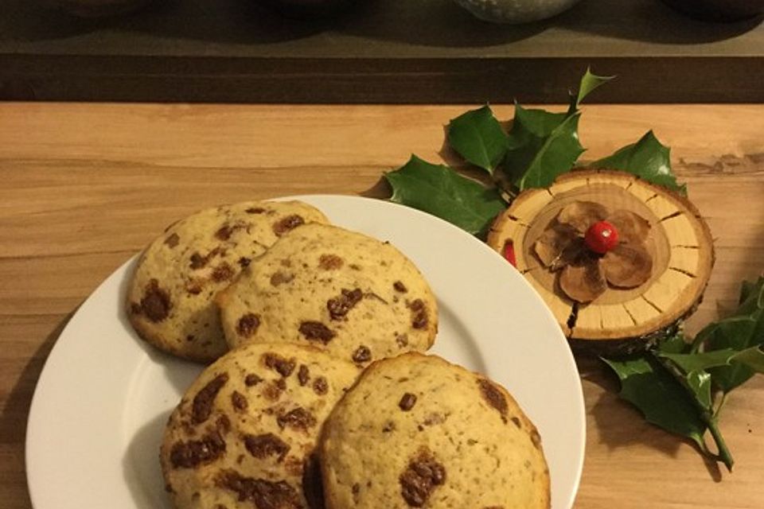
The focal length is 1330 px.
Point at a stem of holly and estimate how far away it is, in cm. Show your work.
Location: (703, 416)
Opposite edges: (653, 354), (731, 471)
Size in the image = sqrt((731 - 653)^2 + (471 - 354)^2) = 141 px
Actual size ≈ 5.5 cm
Distance = focal length * actual size / size in the image = 1330 * 5.5 / 141 = 51.9 cm
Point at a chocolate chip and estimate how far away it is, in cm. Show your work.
Location: (197, 451)
Opposite edges: (169, 460), (224, 442)
Size in the image = sqrt((224 - 169)^2 + (460 - 442)^2) = 58 px
Actual size ≈ 2.0 cm
Distance = focal length * actual size / size in the image = 1330 * 2.0 / 58 = 45.9 cm
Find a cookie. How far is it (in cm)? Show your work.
Location: (332, 297)
Opposite edges: (222, 292), (435, 303)
Size in the image = sqrt((435 - 222)^2 + (303 - 292)^2) = 213 px
Actual size ≈ 7.8 cm
Distance = focal length * actual size / size in the image = 1330 * 7.8 / 213 = 48.7 cm
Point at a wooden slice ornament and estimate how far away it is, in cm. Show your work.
Location: (609, 256)
Opposite edges: (499, 215), (703, 291)
Size in the image = sqrt((703 - 499)^2 + (291 - 215)^2) = 218 px
Actual size ≈ 9.0 cm
Distance = focal length * actual size / size in the image = 1330 * 9.0 / 218 = 54.9 cm
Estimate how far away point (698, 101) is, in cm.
66.7
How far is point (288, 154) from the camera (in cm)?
64.2
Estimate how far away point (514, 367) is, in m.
0.496
